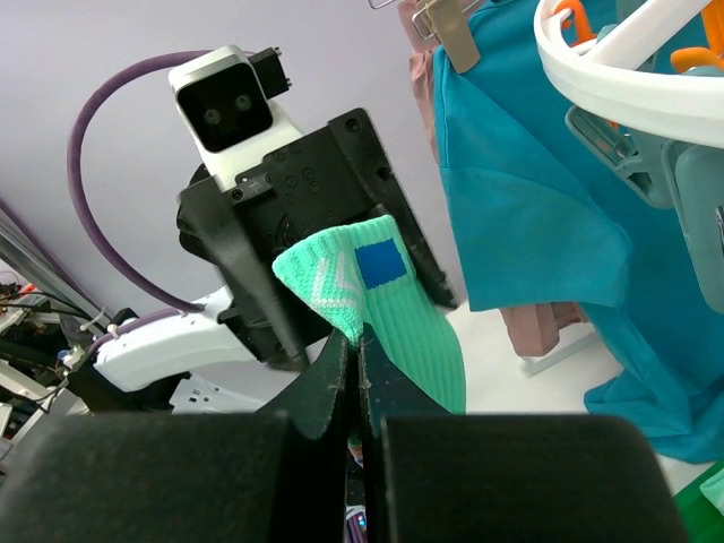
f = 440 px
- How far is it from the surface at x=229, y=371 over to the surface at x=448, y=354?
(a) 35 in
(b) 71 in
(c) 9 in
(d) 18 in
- d
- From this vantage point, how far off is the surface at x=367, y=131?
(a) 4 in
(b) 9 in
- b
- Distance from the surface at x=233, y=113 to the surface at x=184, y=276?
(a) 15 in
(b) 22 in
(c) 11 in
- b
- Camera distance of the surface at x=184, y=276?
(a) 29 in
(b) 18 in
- a
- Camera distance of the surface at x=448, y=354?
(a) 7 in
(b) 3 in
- a
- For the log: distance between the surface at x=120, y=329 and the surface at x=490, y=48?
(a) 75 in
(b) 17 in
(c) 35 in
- b
